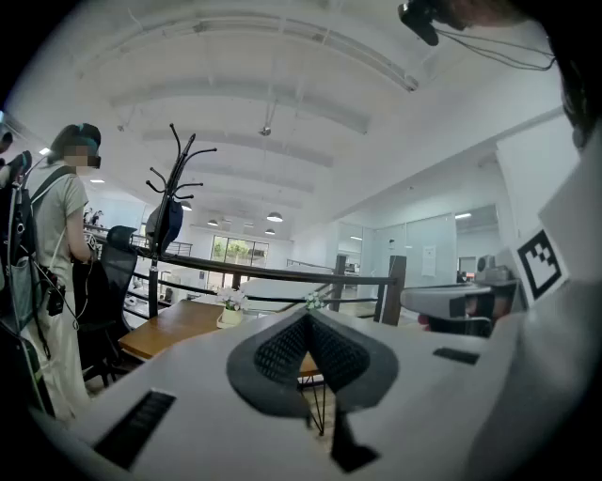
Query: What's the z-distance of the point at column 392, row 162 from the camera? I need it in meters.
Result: 1.64
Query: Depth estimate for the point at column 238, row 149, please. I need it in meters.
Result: 3.11
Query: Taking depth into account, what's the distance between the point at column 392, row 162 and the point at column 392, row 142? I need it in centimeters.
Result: 33
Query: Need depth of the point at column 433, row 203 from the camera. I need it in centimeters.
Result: 246
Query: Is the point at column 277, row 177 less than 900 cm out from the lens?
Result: Yes
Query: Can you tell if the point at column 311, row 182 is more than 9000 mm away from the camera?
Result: No
